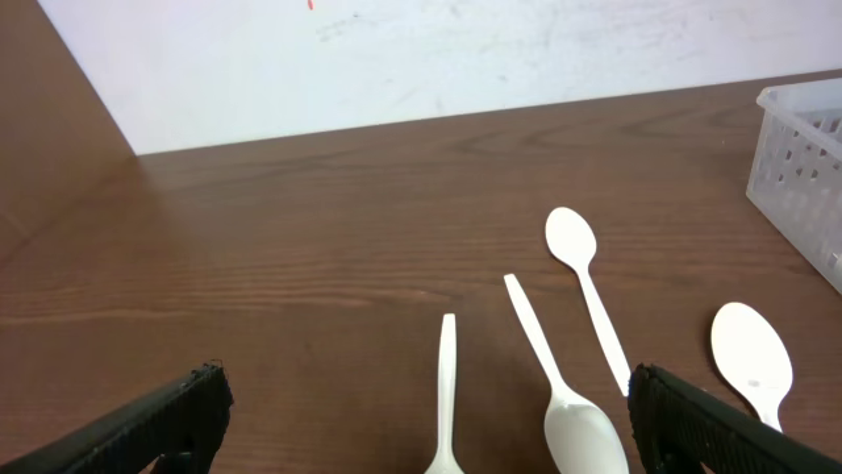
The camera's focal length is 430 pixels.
Does the white handle at 612,349 sit on the left-hand side of the gripper in this picture? (yes/no)
Answer:
No
To get my fingers lined up with the white spoon at 571,241, which way and how far do I move sideways? Roughly is fine.
Answer:
Right by 12 centimeters
What left-right shift would put the TCP in line with the container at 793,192? Roughly is fine.
Answer:
Right by 26 centimeters
